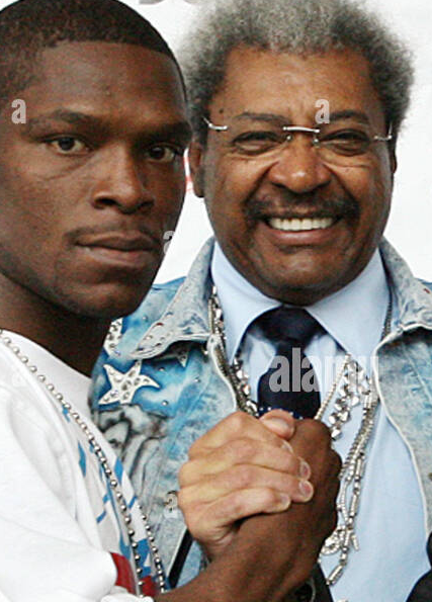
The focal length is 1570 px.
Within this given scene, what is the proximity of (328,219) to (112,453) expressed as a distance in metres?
1.05

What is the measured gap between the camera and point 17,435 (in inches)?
66.0

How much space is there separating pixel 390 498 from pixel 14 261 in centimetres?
109

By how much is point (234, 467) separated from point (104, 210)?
0.35 m

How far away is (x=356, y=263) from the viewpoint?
2.97 m

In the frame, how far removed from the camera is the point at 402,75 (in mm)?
3057

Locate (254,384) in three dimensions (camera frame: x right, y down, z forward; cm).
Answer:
(7, 16, 293)

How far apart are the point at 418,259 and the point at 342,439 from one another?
1.41ft

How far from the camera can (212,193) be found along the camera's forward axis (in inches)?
118

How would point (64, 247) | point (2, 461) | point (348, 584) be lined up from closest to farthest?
point (2, 461) → point (64, 247) → point (348, 584)

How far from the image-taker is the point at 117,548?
6.06 feet

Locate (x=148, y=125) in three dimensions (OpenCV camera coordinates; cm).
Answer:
(-8, -21, 196)

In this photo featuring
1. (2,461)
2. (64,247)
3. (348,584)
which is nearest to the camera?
(2,461)

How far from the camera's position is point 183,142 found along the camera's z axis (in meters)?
2.04

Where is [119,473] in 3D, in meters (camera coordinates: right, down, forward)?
(-0.12, 0.22, 1.97)

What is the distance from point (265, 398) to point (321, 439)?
0.94 metres

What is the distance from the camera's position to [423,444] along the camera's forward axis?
9.27 feet

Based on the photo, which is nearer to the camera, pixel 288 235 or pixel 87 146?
pixel 87 146

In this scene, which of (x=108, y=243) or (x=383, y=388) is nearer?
(x=108, y=243)

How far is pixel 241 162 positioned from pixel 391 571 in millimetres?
803

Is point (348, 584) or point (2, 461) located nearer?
point (2, 461)

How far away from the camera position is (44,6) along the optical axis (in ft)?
6.61

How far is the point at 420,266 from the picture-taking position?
10.0ft
